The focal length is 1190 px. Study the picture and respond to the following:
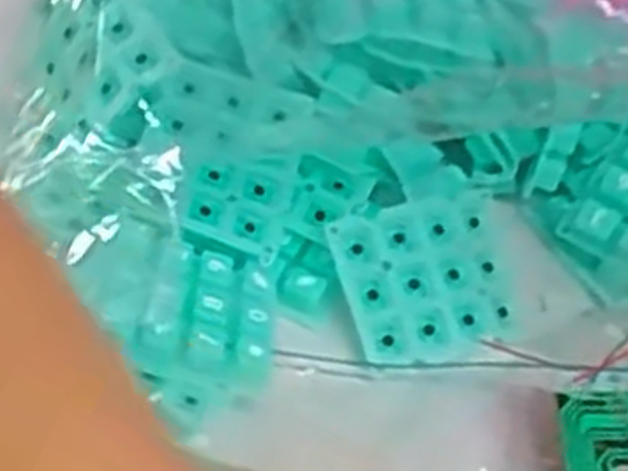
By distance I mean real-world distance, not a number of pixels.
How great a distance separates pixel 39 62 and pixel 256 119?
73 millimetres

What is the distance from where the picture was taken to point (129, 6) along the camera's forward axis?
0.36 metres

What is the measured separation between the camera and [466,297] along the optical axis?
38.8cm

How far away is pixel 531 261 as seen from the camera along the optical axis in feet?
1.39

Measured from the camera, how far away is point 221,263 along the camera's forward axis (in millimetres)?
366

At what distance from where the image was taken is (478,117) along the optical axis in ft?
1.37

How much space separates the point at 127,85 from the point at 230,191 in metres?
0.05

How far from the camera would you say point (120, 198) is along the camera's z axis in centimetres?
35.3

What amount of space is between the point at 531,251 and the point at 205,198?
122 mm

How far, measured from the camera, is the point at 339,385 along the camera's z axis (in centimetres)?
36.7

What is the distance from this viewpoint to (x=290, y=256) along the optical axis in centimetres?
38.7

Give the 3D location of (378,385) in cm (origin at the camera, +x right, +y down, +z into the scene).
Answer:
(1.9, 4.6, 36.9)

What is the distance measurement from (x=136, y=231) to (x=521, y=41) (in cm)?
15.8

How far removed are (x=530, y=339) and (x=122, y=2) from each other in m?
0.17

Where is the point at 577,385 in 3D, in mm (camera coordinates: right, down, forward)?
(74, 44, 363)

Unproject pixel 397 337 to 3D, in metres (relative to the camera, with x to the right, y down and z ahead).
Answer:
(0.025, 0.032, 0.377)

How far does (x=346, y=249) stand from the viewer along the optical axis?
0.38 meters
